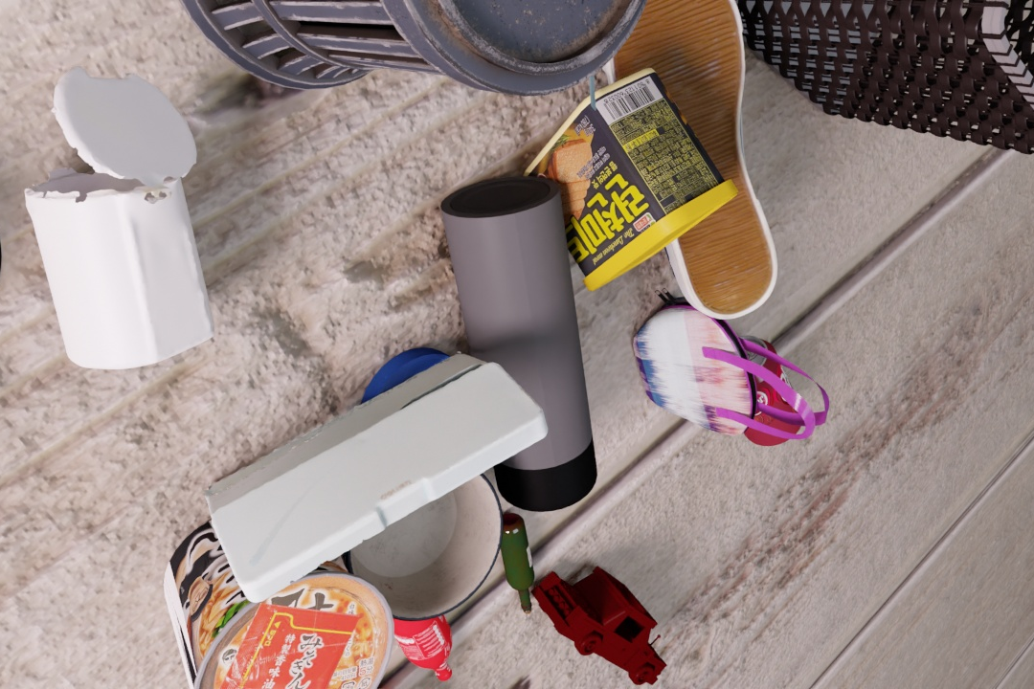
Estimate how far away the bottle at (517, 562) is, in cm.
76.1
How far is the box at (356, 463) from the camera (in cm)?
54.4
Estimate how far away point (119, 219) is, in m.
0.414
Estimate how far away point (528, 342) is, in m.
0.611
